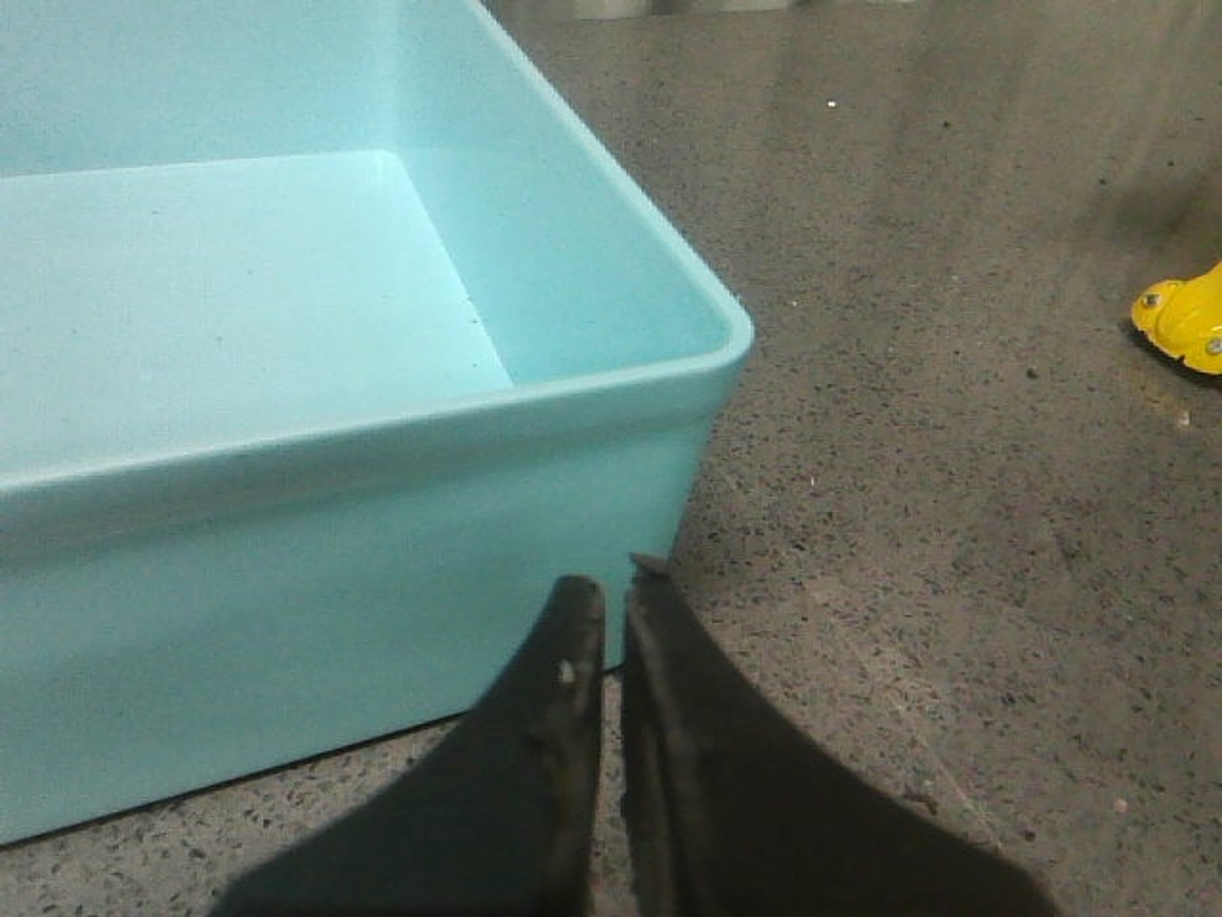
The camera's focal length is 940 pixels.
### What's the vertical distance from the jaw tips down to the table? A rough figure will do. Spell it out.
ten centimetres

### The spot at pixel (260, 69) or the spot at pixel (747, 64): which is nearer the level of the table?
the spot at pixel (747, 64)

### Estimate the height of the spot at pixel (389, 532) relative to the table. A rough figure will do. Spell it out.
eight centimetres

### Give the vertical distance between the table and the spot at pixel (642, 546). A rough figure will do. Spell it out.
five centimetres

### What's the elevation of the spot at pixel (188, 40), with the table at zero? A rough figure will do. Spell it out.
five centimetres

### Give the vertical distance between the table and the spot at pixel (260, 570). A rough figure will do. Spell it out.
seven centimetres

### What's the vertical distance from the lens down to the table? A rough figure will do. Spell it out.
twenty centimetres

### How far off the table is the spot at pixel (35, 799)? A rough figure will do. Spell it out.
two centimetres

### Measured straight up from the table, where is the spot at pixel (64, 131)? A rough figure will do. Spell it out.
two centimetres

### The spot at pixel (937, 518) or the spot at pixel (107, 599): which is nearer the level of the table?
the spot at pixel (937, 518)

